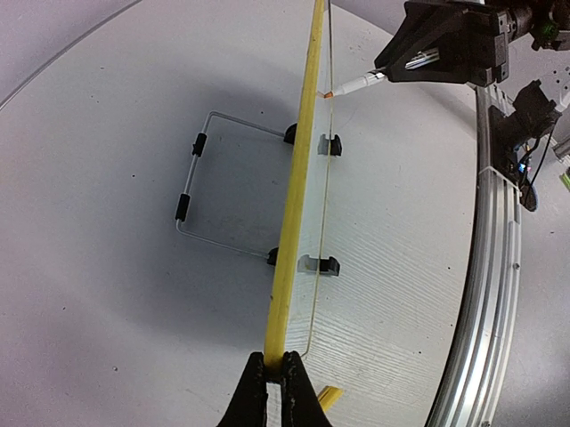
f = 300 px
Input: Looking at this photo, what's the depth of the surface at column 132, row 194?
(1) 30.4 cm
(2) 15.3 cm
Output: (1) 30.4 cm
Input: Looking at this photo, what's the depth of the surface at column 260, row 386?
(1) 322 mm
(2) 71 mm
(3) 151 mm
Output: (2) 71 mm
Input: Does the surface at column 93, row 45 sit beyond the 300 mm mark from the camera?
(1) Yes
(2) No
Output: (1) Yes
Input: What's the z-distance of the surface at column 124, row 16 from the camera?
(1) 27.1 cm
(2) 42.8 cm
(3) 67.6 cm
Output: (2) 42.8 cm
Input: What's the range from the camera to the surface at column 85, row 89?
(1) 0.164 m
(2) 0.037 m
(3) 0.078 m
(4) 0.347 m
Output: (4) 0.347 m
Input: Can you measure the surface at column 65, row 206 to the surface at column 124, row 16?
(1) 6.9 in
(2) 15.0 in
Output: (2) 15.0 in
